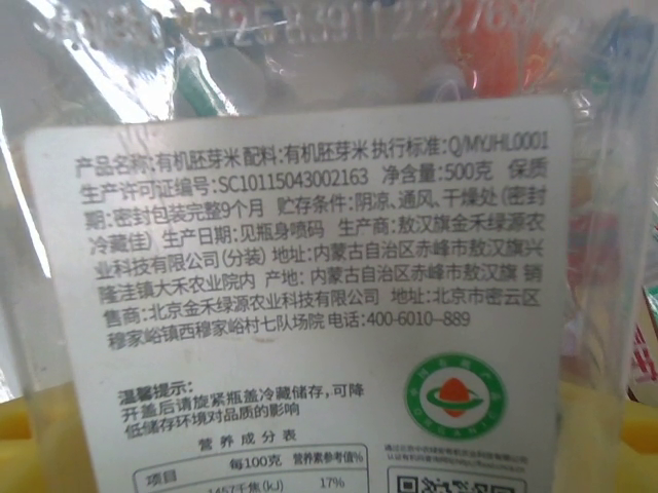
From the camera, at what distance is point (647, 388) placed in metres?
0.172

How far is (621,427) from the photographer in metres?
0.067
